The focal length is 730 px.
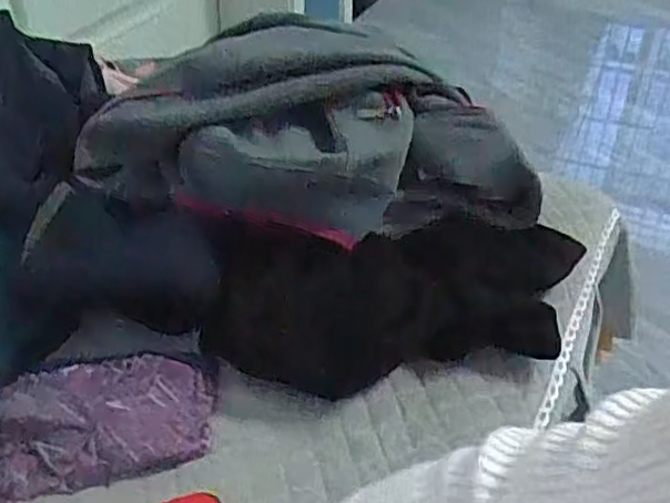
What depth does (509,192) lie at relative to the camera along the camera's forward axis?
649mm

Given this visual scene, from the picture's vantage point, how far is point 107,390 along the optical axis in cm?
53.6

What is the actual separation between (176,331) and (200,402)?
0.227ft

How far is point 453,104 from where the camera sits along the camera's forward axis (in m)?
0.631

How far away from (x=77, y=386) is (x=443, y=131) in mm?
361

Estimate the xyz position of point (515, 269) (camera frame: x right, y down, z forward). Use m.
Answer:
(0.158, 0.016, 0.641)

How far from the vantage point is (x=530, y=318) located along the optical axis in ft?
1.864

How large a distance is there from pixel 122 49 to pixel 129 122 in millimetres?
1906

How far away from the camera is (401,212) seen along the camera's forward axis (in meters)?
0.624

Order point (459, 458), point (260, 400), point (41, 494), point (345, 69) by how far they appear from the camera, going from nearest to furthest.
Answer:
point (459, 458)
point (41, 494)
point (260, 400)
point (345, 69)

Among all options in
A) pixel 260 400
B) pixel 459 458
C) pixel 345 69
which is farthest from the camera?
pixel 345 69

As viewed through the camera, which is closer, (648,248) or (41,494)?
(41,494)

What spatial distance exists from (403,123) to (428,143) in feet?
0.094

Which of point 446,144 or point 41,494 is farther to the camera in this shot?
point 446,144

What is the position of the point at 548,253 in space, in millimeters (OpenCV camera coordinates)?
(193, 1, 661)

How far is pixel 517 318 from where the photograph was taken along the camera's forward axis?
0.568 metres

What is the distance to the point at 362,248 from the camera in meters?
0.606

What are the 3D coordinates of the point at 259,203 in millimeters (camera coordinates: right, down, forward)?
(-62, -40, 596)

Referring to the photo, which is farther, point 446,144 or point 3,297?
point 446,144

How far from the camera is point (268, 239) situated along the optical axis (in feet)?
1.956

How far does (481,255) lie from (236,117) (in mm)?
241

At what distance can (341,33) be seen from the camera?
648mm

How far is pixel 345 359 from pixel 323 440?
76 millimetres
